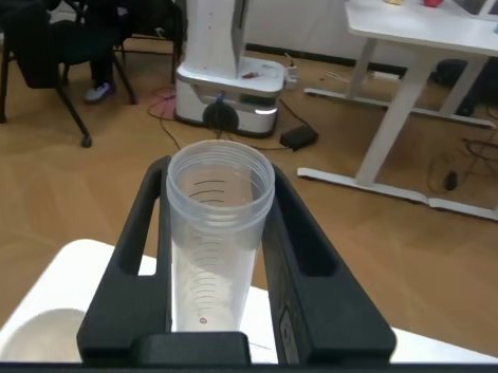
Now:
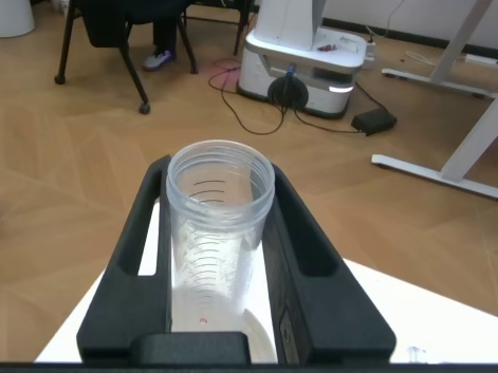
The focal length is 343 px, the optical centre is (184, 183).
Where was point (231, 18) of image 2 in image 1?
[165, 49]
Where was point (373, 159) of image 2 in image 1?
[299, 172]
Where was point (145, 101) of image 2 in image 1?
[86, 135]
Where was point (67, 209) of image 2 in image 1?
[13, 248]
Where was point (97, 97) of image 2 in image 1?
[40, 134]
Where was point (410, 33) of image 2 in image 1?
[327, 54]
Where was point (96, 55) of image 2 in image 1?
[35, 92]
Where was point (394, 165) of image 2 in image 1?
[317, 176]
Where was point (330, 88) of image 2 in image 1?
[256, 111]
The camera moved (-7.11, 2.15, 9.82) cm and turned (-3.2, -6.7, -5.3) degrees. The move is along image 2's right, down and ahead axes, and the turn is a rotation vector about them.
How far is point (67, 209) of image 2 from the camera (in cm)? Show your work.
In image 1: (13, 248)
Lens distortion: small
With the camera's turn undone = (13, 248) rotated by (3.2, 6.7, 5.3) degrees = (58, 212)
Parallax in x = 58 - 67 = -9 px, too small to triangulate
Depth by eye ≈ 124.2 cm
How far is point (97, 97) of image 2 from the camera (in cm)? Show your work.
In image 1: (40, 134)
Lens distortion: small
With the camera's turn undone = (40, 134) rotated by (3.2, 6.7, 5.3) degrees = (90, 106)
Parallax in y = 106 - 97 = 9 px, too small to triangulate
Depth by eye ≈ 178.2 cm
